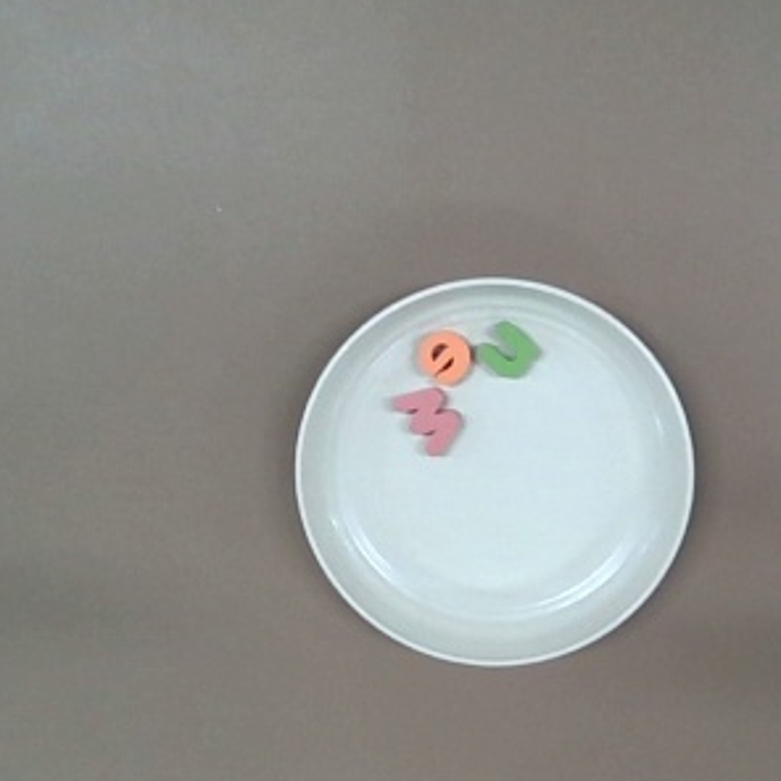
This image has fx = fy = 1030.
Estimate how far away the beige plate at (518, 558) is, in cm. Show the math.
Actual size ~ 19.9 cm
Opposite edges: (296, 472), (695, 472)
Apparent size = 695 - 296 = 399 px
Depth = focal length * actual size / apparent size = 1030 * 19.9 / 399 = 51.4 cm
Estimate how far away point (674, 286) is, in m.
0.512
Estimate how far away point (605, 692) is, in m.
0.562
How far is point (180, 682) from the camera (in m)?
0.566
